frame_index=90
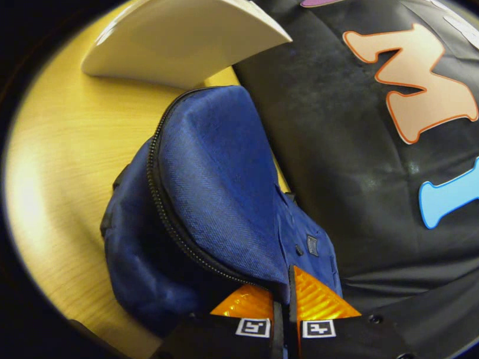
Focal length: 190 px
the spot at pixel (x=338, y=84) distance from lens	39 cm
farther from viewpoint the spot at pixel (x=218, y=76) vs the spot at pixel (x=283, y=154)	the spot at pixel (x=283, y=154)
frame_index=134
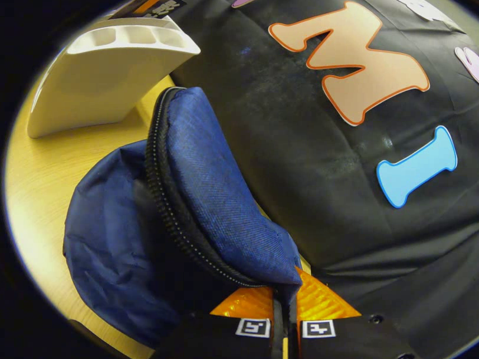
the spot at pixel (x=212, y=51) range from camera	46 cm
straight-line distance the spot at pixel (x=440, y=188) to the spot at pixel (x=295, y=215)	51 cm
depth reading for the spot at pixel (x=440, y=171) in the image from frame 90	29 cm
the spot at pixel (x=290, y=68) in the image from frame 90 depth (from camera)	45 cm
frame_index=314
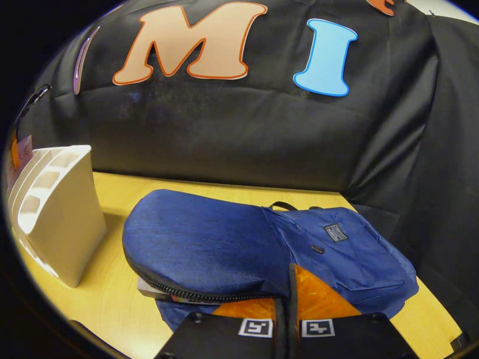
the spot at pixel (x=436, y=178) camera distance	46 cm
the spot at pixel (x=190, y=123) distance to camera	51 cm
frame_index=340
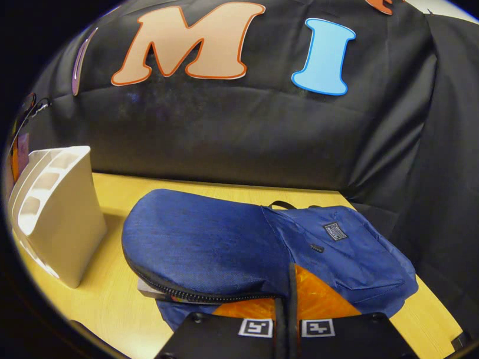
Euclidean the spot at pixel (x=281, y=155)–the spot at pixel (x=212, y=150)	21 cm
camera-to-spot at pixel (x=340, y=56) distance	41 cm
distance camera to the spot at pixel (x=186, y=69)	42 cm
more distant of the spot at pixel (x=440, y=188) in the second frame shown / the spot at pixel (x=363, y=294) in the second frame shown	the spot at pixel (x=363, y=294) in the second frame shown
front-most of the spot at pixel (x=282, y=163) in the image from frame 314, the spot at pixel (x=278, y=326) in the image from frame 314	the spot at pixel (x=278, y=326) in the image from frame 314
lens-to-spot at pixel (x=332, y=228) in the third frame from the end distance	51 cm
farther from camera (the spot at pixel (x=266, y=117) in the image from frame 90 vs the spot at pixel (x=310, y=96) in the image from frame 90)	the spot at pixel (x=266, y=117) in the image from frame 90
